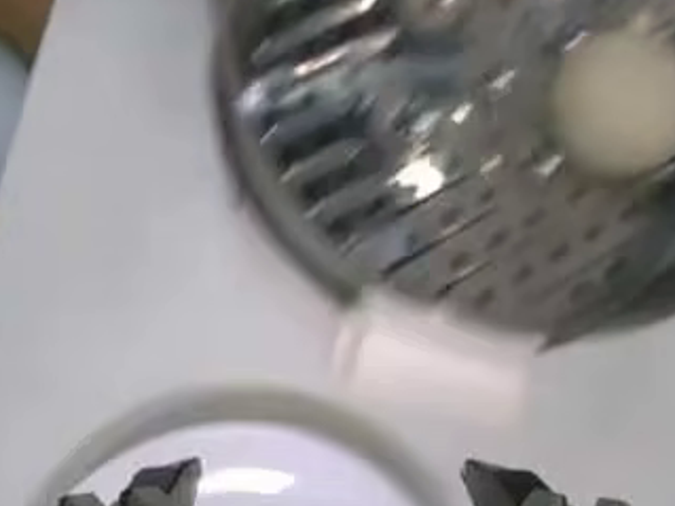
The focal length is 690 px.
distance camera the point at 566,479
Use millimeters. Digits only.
497

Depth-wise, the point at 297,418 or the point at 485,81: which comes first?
point at 485,81

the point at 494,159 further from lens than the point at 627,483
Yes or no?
no

